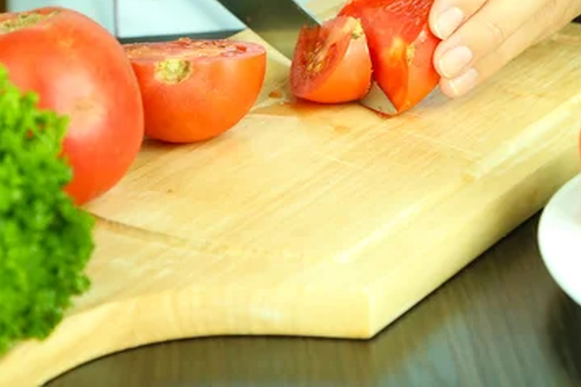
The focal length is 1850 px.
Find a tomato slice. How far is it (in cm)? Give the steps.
Position in the image: (196, 85)
Edges: (142, 93), (265, 74)
Span in pixels = √((265 - 142)² + (93 - 74)²) = 124 px
Actual span ≈ 5.5 cm
Depth = focal length × actual span / span in pixels = 1850 × 5.5 / 124 = 82.1 cm
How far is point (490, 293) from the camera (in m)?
0.73
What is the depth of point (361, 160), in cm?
81.2
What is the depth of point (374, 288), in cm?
71.1
